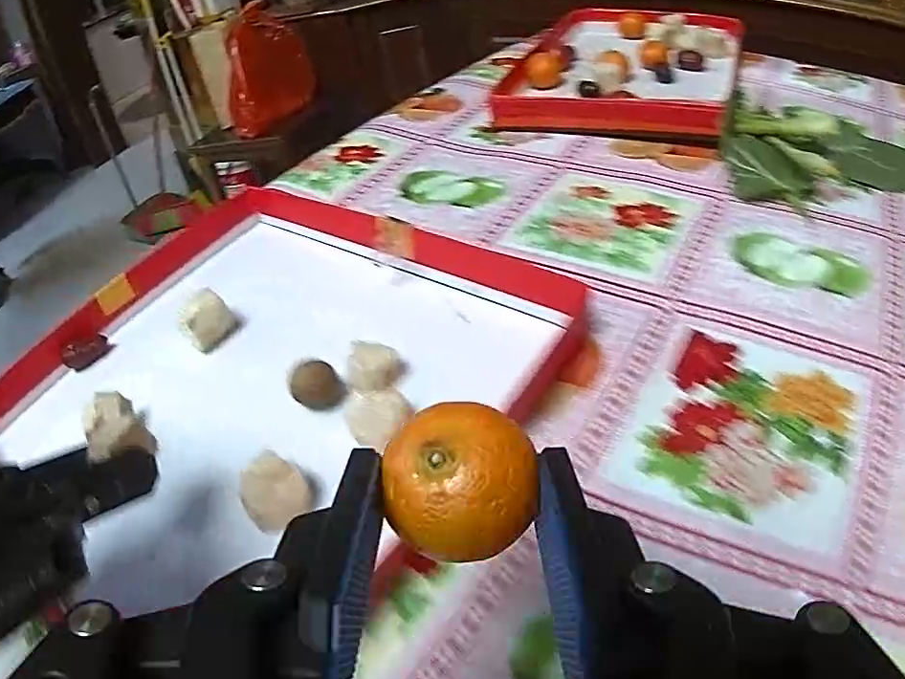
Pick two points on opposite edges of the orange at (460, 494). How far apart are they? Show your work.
Actual span ≈ 3.2 cm
Endpoints: (460, 402), (460, 560)
Span in pixels = 560 − 402 = 158 px
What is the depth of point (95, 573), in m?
0.20
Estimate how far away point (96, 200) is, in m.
2.64
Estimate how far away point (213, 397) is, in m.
0.28
